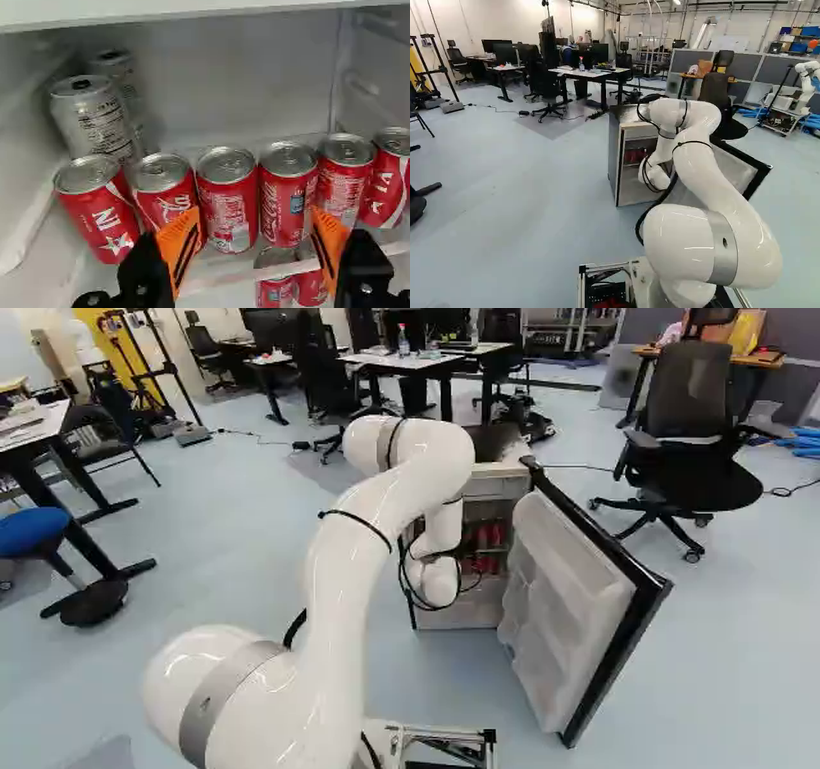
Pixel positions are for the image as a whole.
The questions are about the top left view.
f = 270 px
1. Estimate the camera's range to the spot at pixel <387, 171>. Reply in plain English.
The distance from the camera to the spot at pixel <387, 171> is 23.5 cm.
2. Depth to the spot at pixel <392, 61>, please. Reply in plain English.
The distance from the camera to the spot at pixel <392, 61> comes out to 30.0 cm.
3. Tell me the distance from the viewpoint to the red can located at <228, 200>. Reply in plain English.
The red can located at <228, 200> appears at a camera distance of 23.8 cm.
4. Quick one: depth of the spot at pixel <347, 307>? Reply in plain English.
Seen from the camera, the spot at pixel <347, 307> lies at a depth of 10.9 cm.
5. Straight-line distance, the red can located at <228, 200> to the spot at pixel <392, 61>? Reply in plain English.
The vector from the red can located at <228, 200> to the spot at pixel <392, 61> has a length of 26.0 cm.
6. Can you tell me whether the spot at pixel <87, 31> or the spot at pixel <222, 231> is closer to the camera? Reply in plain English.
Between the spot at pixel <87, 31> and the spot at pixel <222, 231>, the one that comes first in depth is the spot at pixel <222, 231>.
